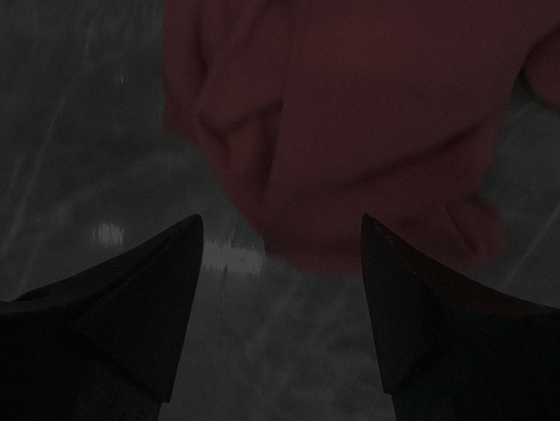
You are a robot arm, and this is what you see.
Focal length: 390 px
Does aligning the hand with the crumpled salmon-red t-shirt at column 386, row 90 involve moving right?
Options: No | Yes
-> Yes
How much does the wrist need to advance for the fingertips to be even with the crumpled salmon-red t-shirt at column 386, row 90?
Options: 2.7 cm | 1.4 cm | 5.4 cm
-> 5.4 cm
